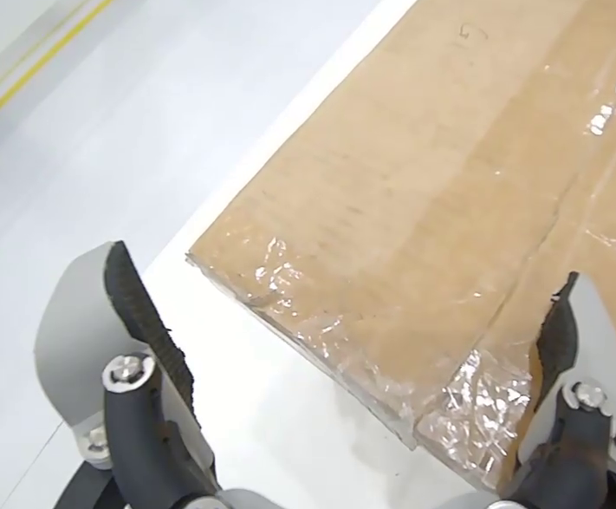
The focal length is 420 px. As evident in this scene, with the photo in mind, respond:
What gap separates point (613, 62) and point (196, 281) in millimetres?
339

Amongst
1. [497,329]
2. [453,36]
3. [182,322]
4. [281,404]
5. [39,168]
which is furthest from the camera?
[39,168]

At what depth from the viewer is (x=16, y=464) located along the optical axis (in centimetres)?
118.8

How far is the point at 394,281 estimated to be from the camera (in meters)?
0.13

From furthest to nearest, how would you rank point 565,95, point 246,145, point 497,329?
point 246,145, point 565,95, point 497,329

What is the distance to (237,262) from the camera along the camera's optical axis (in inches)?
6.29

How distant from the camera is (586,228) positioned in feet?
0.40

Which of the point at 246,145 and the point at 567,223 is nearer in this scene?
the point at 567,223

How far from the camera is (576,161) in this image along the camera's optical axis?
13.2cm

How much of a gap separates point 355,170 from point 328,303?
0.183 ft

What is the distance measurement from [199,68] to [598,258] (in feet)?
6.26

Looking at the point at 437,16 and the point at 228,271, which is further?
the point at 437,16

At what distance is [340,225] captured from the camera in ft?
0.50

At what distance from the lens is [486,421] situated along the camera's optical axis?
10.4 centimetres

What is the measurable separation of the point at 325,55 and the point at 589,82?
1569mm

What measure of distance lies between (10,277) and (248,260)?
1.74 m

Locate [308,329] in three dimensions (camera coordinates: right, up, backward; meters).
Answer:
(0.000, -0.024, -0.135)

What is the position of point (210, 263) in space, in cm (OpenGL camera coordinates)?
(-3.7, -0.3, -16.5)

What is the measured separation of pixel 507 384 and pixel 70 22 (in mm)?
2989

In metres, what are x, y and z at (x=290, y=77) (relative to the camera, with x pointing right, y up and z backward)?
(-0.065, 0.661, -1.559)

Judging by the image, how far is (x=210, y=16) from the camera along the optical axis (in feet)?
6.39

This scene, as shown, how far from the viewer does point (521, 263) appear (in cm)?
12.3

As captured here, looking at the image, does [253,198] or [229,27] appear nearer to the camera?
[253,198]
